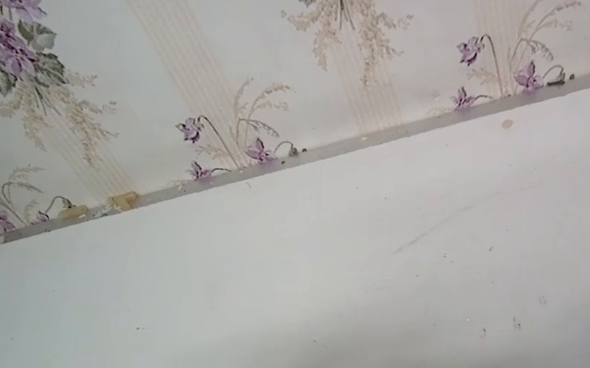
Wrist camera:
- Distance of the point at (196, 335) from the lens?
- Approximately 320 mm.
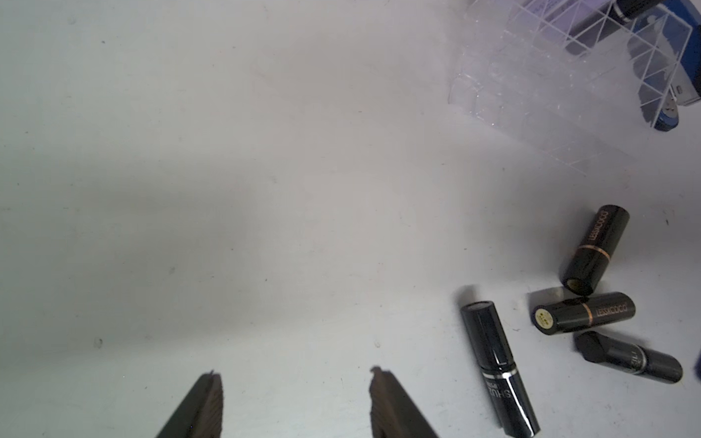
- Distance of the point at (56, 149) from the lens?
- Approximately 156 mm.
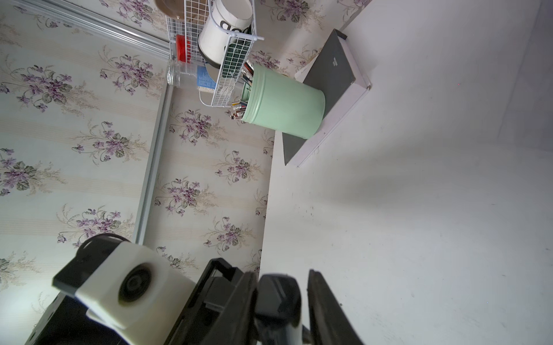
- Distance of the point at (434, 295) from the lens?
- Approximately 221 mm.
